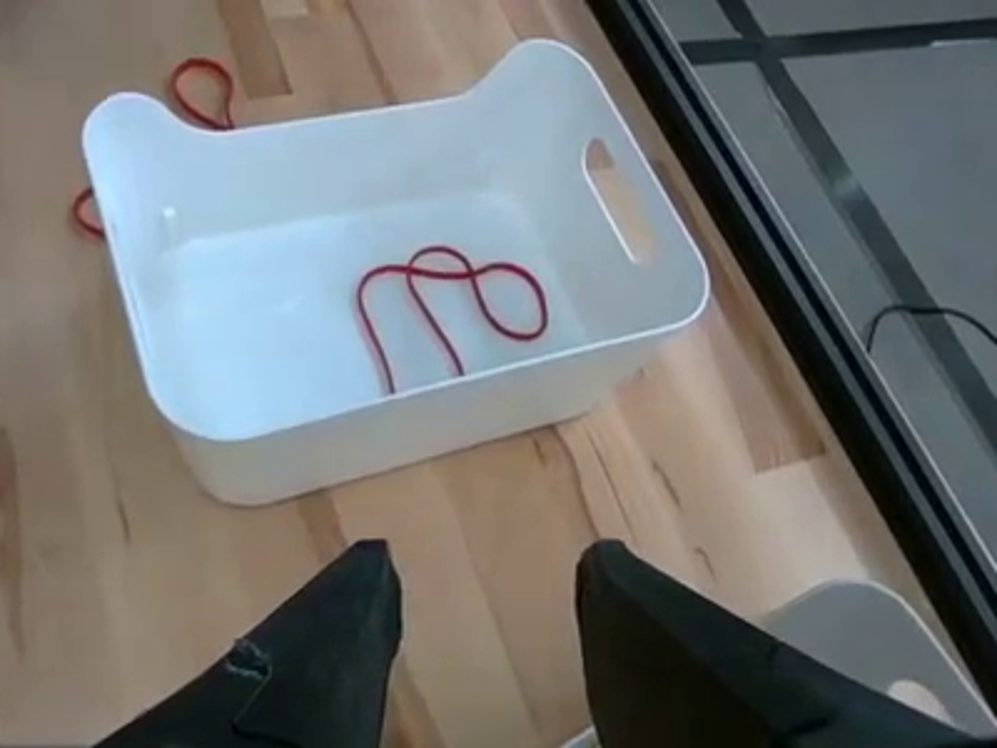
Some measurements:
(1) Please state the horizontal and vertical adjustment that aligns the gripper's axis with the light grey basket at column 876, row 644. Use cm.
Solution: 13.3 centimetres to the right, 9.4 centimetres down
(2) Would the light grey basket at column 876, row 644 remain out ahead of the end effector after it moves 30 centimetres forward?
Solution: No
